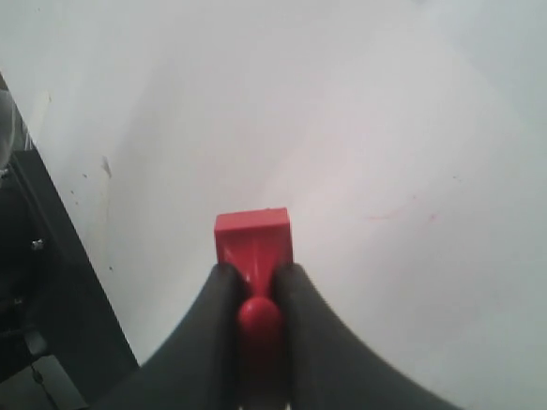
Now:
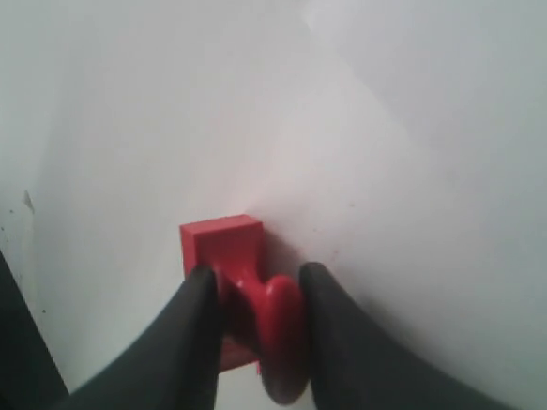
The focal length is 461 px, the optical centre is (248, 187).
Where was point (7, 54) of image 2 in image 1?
[97, 31]
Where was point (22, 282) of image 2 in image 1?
[89, 242]
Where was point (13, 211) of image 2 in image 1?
[86, 176]
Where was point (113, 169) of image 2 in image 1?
[201, 142]
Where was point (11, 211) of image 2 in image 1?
[84, 176]
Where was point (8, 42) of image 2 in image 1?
[99, 19]
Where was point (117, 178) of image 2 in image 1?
[205, 150]
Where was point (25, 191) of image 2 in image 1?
[103, 157]
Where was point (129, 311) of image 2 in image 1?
[204, 270]
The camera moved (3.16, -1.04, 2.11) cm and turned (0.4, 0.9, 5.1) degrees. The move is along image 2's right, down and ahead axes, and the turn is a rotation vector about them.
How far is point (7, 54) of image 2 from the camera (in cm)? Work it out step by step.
Same point in image 1: (97, 31)
Lens distortion: small
Without the rotation = (97, 31) rotated by (-0.4, -0.9, -5.1) degrees = (76, 48)
Parallax in x = 76 - 7 = 69 px
Pixels from centre = 76 - 248 = -172 px
Depth = (focal length * move right - pixels from centre * move ahead) / parallax = (461 * 3.16 - (-172) * 2.11) / 69 = (1456.76 - (-362.92)) / 69 = 1819.68 / 69 = 26.4 cm
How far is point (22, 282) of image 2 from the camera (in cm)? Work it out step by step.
Same point in image 1: (89, 242)
Lens distortion: small
Without the rotation = (89, 242) rotated by (-0.4, -0.9, -5.1) degrees = (86, 260)
Parallax in x = 86 - 22 = 64 px
Pixels from centre = 86 - 248 = -162 px
Depth = (focal length * move right - pixels from centre * move ahead) / parallax = (461 * 3.16 - (-162) * 2.11) / 64 = (1456.76 - (-341.82)) / 64 = 1798.58 / 64 = 28.1 cm
